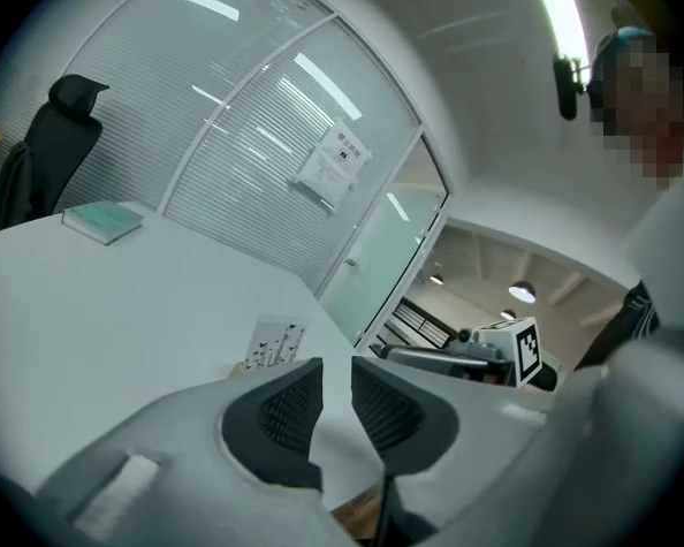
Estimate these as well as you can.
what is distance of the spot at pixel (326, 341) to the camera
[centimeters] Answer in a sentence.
The spot at pixel (326, 341) is at a depth of 54.2 centimeters.

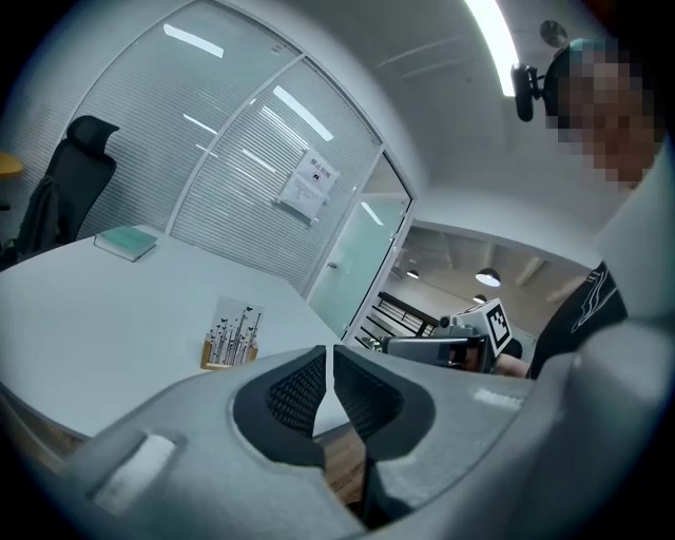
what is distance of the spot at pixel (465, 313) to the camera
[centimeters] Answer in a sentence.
The spot at pixel (465, 313) is at a depth of 19.5 centimeters.

